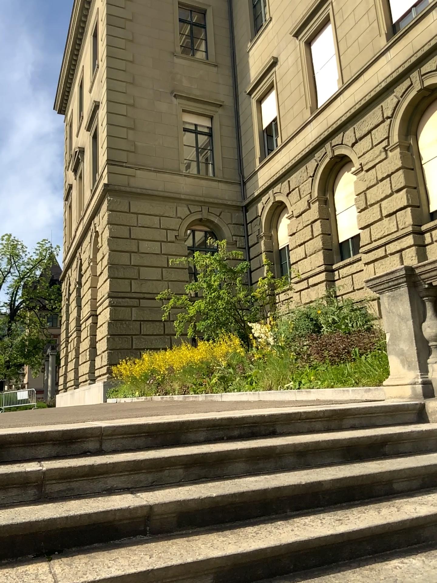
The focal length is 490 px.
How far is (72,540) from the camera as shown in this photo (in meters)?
1.95

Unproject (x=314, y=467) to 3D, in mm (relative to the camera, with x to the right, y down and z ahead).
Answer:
(527, 990, 2646)

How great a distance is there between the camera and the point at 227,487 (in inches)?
89.3

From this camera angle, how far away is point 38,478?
7.40 feet

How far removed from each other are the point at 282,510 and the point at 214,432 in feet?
2.34

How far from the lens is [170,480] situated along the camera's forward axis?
2.33 meters

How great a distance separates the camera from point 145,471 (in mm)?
2414

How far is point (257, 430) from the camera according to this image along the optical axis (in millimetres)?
2990

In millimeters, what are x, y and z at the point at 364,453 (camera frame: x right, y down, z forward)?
(876, 1002, 2896)

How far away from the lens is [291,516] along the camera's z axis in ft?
7.21

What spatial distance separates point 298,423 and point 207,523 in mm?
1182

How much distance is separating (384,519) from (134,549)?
1.13 m

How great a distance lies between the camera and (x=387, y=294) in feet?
13.7

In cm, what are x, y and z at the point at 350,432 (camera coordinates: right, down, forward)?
(84, 93, 306)

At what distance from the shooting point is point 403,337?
4051 millimetres
